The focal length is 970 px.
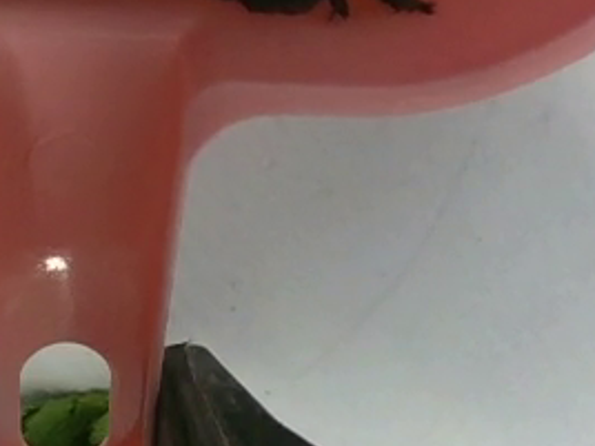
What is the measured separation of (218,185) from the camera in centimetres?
16.0

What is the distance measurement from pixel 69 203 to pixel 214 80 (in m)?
0.02

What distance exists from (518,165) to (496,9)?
0.06 metres

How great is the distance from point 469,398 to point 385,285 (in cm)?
4.4

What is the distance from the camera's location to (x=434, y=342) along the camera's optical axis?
0.20 meters

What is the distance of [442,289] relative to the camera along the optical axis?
0.614 ft

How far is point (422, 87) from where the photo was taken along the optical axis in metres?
0.11

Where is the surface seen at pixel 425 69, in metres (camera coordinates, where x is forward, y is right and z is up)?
(0.109, 0.013, 0.016)

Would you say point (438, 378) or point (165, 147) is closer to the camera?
point (165, 147)

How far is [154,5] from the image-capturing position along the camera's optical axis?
105mm

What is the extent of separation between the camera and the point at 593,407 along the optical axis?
0.733 feet

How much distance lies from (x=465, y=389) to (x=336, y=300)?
0.04 m

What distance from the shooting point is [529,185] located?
171 mm

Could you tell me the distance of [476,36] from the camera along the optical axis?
11.1cm

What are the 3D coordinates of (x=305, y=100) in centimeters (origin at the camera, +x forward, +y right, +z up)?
(10.8, 0.0, 1.3)

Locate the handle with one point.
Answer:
(61, 424)
